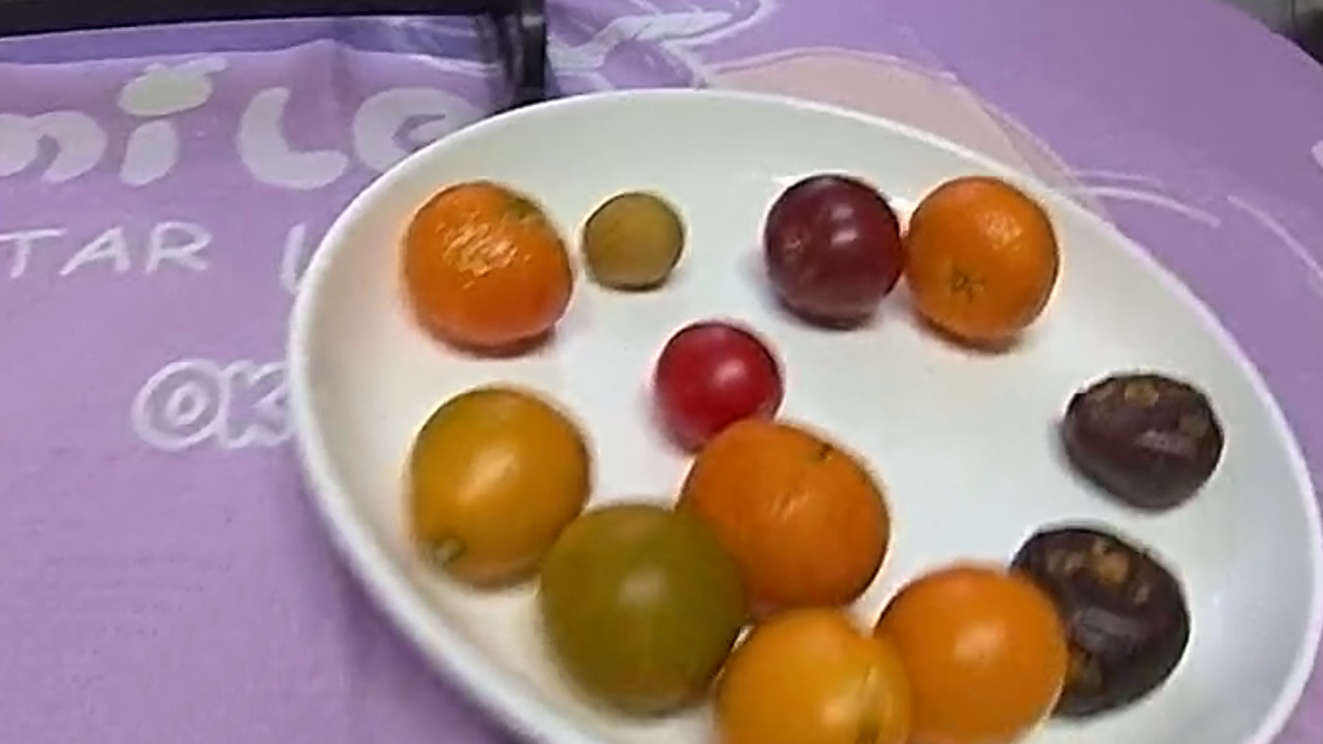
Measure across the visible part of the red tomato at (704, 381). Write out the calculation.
Actual span ≈ 3.0 cm
Edge pixels: (656, 404), (772, 351)
Span in the image = sqrt((772 - 656)^2 + (404 - 351)^2) = 128 px
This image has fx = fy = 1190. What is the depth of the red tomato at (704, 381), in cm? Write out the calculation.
Distance from the camera = focal length * actual span / span in the image = 1190 * 3.0 / 128 = 27.9 cm
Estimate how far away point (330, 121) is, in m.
0.371
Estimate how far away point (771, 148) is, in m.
0.351
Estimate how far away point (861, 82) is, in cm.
40.2
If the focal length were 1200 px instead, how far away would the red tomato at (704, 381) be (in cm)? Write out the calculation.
Distance from the camera = focal length * actual span / span in the image = 1200 * 3.0 / 128 = 28.1 cm
